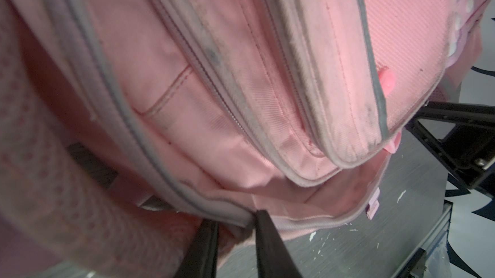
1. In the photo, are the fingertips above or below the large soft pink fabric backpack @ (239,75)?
Below.
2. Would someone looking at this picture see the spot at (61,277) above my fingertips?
No.
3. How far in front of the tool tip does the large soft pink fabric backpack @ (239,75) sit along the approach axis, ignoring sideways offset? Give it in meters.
0.019m.
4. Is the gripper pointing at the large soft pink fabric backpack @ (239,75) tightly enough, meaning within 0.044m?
No.
